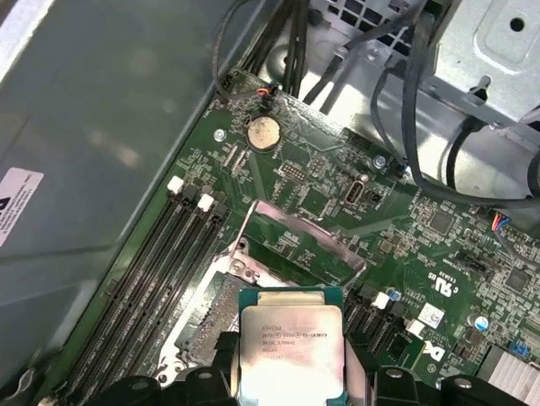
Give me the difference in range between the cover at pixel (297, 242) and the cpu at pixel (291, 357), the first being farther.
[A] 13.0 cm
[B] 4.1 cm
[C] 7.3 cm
C
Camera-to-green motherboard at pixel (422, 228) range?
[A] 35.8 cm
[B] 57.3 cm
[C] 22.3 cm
C
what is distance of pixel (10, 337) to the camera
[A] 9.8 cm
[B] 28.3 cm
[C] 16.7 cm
C
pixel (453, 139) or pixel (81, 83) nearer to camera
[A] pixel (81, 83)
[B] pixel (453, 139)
A
